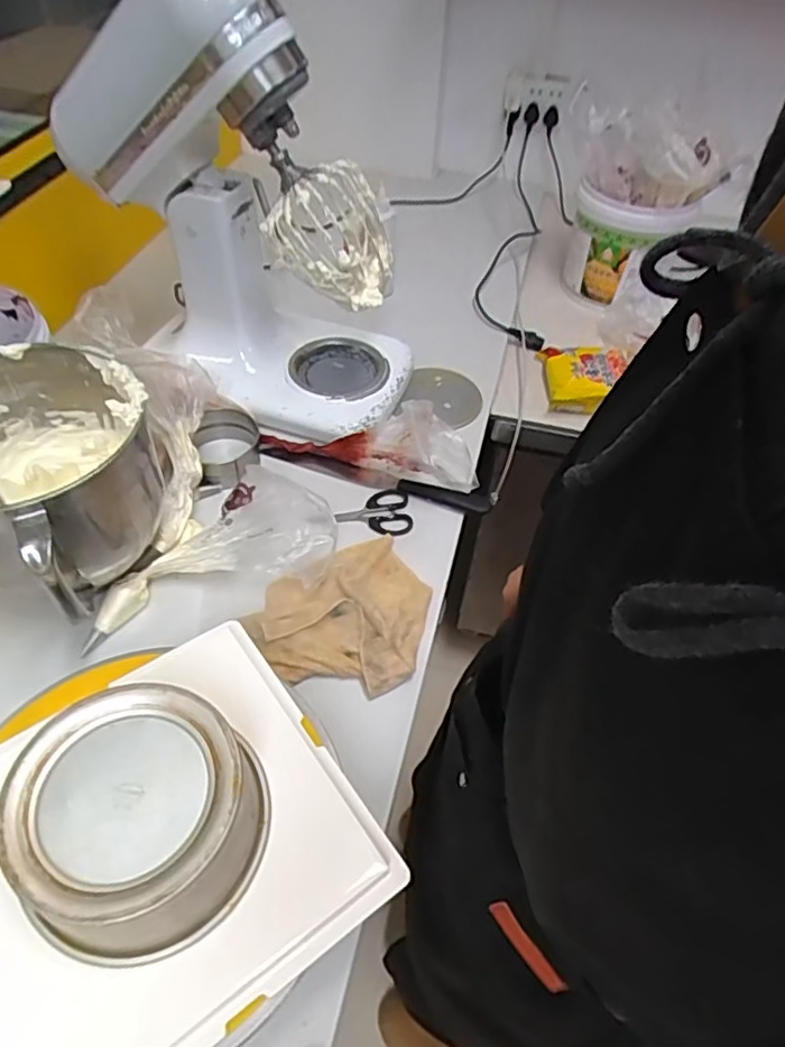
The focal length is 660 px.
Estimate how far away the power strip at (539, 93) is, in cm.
145.2
